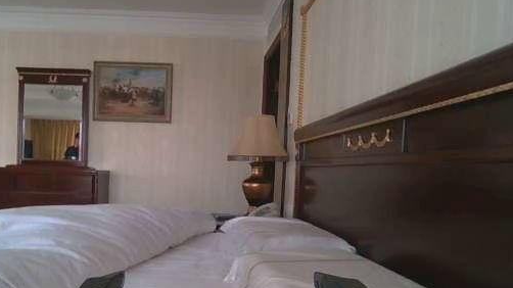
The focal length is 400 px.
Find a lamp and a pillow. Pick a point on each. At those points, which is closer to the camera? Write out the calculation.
Lamp: pixel (259, 146), depth ≈ 268.9 cm
Pillow: pixel (249, 235), depth ≈ 170.8 cm
Depths: 170.8 < 268.9
Closer: pillow
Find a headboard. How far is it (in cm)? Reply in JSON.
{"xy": [417, 174], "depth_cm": 109.9}
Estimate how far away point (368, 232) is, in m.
1.407
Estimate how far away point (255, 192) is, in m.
2.779
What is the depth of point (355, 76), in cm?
167.3
